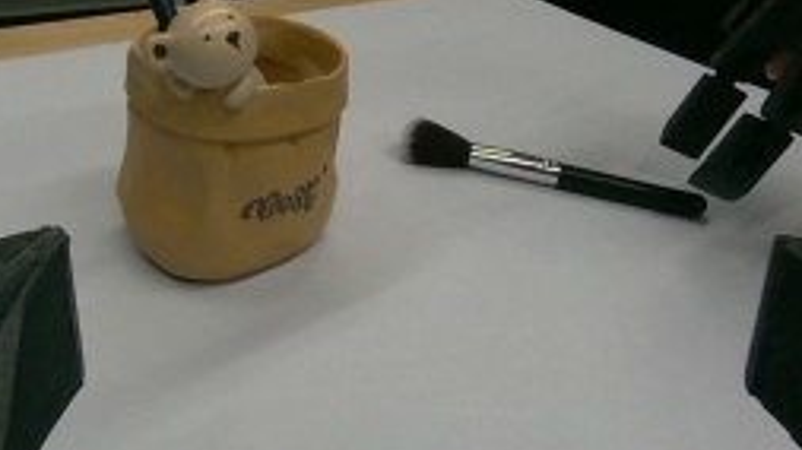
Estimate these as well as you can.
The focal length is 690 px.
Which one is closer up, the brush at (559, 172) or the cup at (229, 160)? The closer one is the cup.
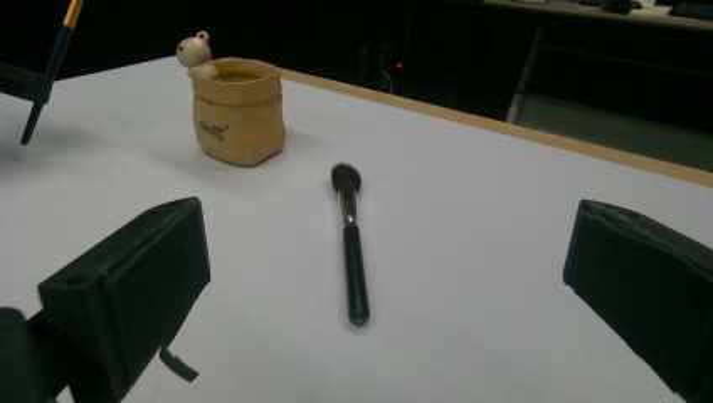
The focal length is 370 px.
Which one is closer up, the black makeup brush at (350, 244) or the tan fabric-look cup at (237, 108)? The closer one is the black makeup brush.
